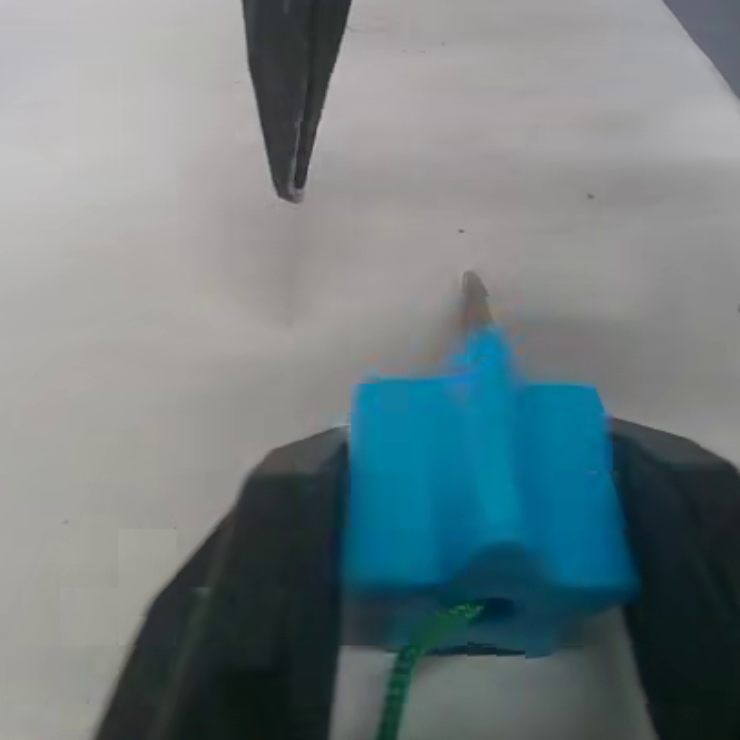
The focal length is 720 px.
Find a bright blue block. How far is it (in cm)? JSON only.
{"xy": [479, 484], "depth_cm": 7.6}
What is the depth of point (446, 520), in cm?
7.7
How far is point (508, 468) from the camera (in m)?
0.077
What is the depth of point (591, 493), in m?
0.082
